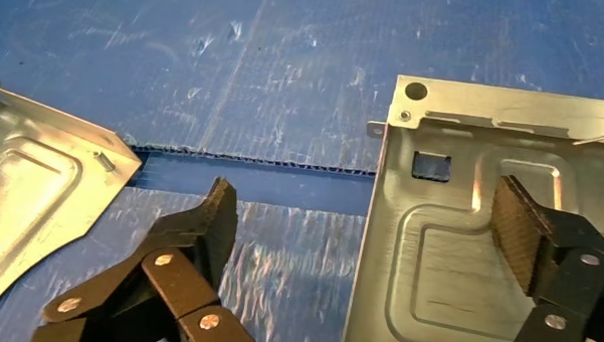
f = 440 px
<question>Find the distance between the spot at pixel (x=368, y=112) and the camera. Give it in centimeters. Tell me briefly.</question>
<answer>In this image, the depth of the spot at pixel (x=368, y=112) is roughly 18.8 centimetres.</answer>
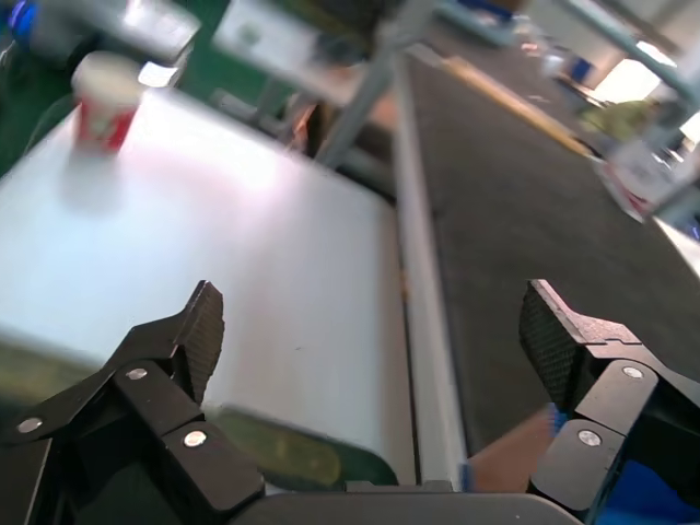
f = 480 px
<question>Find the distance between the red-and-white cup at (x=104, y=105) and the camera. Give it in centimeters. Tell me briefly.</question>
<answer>In this image, the depth of the red-and-white cup at (x=104, y=105) is roughly 61.0 centimetres.</answer>
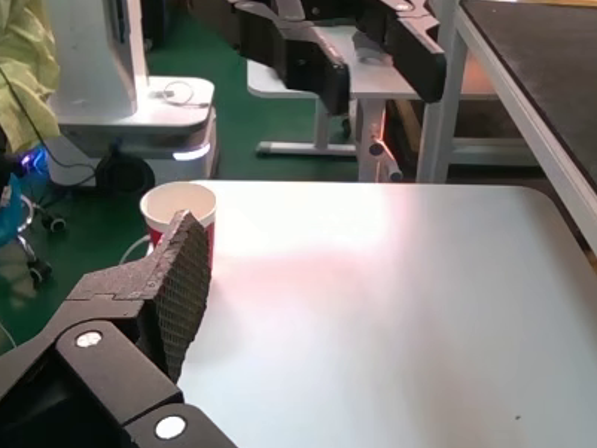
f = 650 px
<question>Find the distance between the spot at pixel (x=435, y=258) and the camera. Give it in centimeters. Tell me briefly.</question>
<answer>In this image, the depth of the spot at pixel (x=435, y=258) is roughly 83.4 centimetres.</answer>
